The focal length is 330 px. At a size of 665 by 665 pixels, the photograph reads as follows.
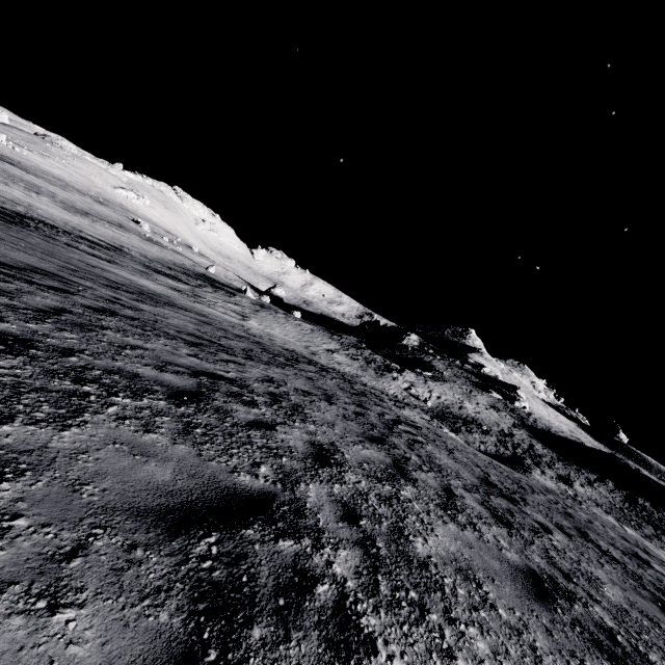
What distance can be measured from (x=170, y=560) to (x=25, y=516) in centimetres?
77

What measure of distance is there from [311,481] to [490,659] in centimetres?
211

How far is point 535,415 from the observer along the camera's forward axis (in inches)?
1827

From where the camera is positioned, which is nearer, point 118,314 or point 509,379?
point 118,314

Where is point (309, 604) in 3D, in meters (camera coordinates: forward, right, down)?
(2.07, -0.15, 1.69)

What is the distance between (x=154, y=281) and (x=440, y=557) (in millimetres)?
21790

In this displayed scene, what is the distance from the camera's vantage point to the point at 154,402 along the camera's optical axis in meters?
3.91

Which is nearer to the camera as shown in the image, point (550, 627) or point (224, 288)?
point (550, 627)

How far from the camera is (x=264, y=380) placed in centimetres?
833

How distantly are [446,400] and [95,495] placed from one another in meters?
32.0

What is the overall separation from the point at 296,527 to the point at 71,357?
11.1ft

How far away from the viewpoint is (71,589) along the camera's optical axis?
1479mm

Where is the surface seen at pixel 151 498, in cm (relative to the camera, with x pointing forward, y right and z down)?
(229, -125, 114)

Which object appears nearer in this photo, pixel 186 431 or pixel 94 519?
pixel 94 519

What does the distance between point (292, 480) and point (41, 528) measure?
7.57ft

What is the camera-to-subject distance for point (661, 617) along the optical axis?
536 centimetres

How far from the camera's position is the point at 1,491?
1.78 m

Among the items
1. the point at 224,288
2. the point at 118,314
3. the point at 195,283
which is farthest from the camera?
the point at 224,288

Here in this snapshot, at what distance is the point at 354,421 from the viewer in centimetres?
895

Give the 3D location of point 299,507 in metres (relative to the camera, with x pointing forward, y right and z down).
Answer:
(3.15, -0.31, 1.66)

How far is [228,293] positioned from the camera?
33156 mm

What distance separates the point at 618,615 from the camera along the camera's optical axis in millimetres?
4520

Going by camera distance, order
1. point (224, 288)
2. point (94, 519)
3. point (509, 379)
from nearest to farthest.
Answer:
point (94, 519)
point (224, 288)
point (509, 379)
